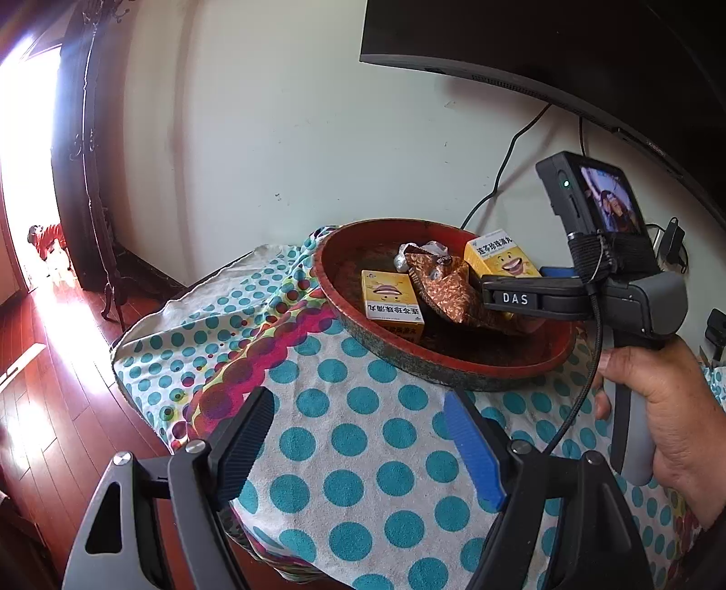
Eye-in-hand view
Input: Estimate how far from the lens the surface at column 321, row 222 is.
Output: 62.4 centimetres.
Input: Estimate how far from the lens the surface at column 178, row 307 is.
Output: 46.5 centimetres.
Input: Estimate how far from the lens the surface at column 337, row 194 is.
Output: 56.7 centimetres.
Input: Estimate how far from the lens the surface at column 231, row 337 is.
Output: 43.9 centimetres.
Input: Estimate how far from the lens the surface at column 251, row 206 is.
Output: 69.6 centimetres.
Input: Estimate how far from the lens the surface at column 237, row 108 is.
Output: 54.5 centimetres.
